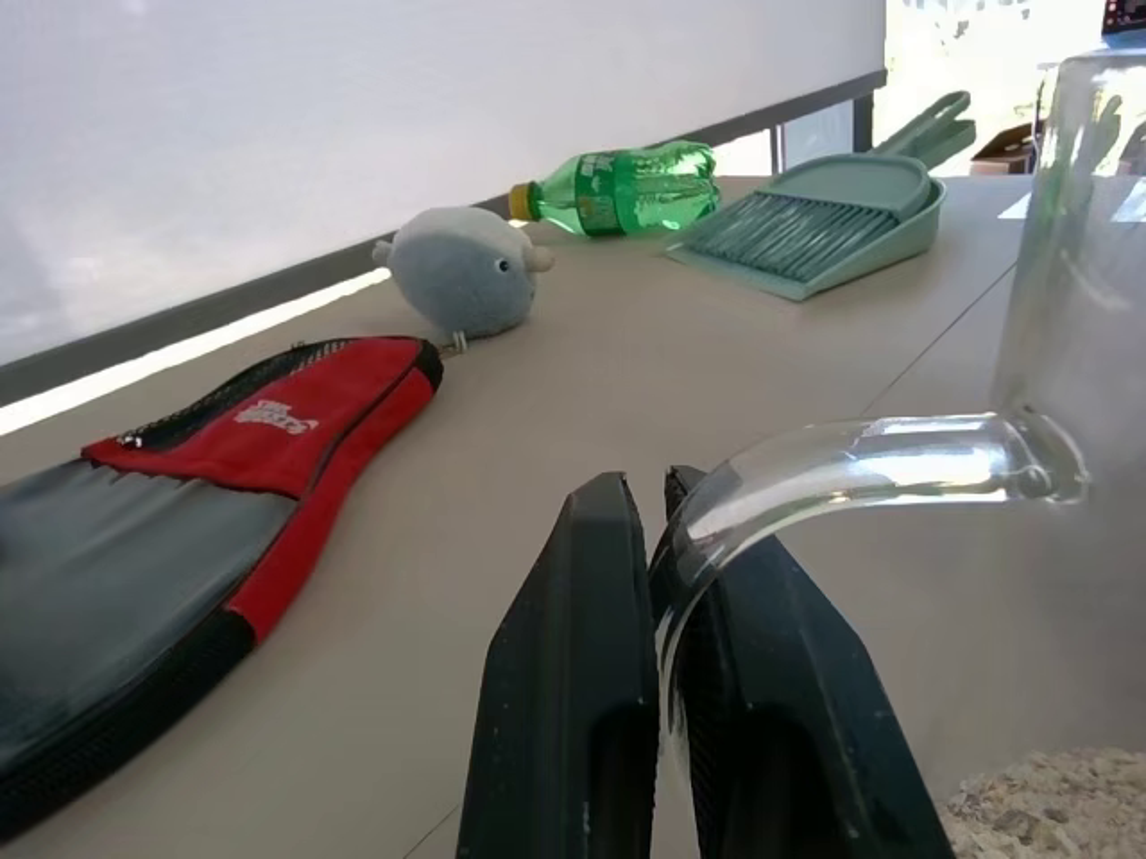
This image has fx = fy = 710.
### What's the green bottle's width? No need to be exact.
60 millimetres

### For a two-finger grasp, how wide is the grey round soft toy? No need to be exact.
82 millimetres

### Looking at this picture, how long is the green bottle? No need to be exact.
163 millimetres

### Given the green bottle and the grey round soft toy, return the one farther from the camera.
The green bottle

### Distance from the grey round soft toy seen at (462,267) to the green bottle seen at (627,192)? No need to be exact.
199 millimetres

